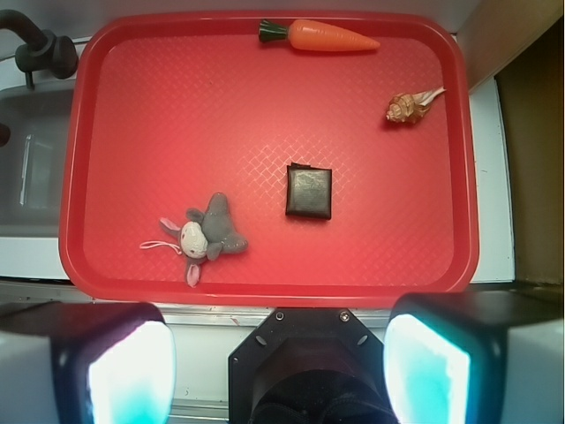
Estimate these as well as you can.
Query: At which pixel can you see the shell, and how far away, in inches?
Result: (407, 107), 10.8 inches
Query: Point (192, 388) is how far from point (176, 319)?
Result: 2.7 inches
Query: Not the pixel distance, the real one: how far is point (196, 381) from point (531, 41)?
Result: 16.9 inches
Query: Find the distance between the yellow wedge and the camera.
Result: Yellow wedge not visible
